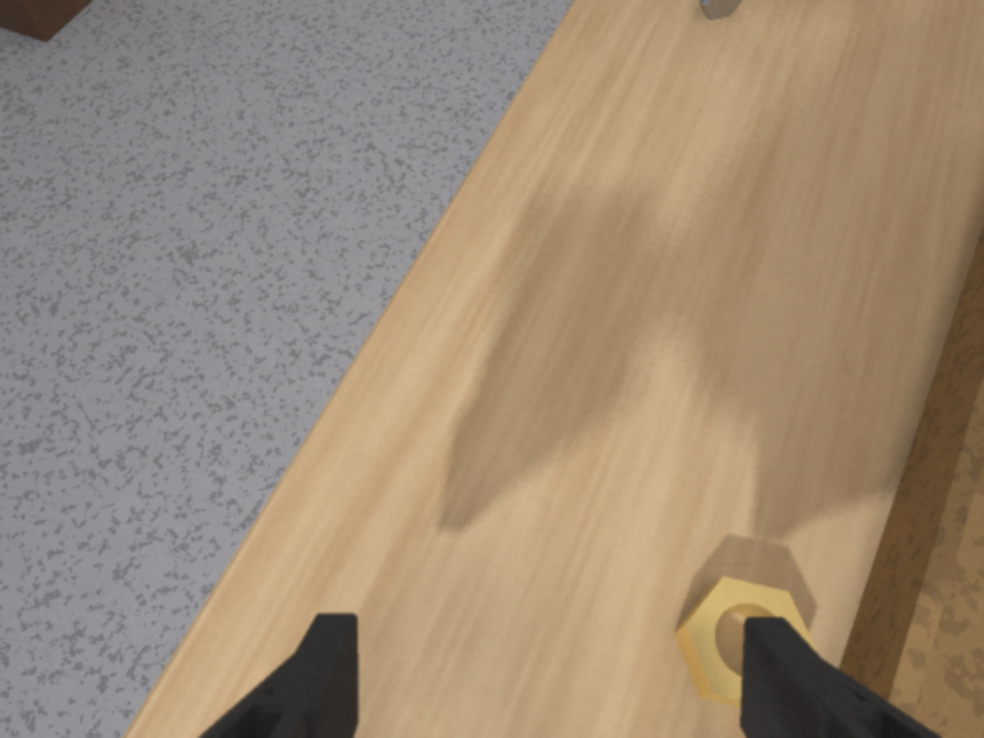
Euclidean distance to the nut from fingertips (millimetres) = 53
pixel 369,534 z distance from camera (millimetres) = 186
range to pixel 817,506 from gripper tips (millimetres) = 100
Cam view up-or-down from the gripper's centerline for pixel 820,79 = up
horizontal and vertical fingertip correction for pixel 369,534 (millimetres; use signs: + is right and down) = -42, -3
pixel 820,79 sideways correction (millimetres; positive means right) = 111
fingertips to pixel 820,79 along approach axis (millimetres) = 154
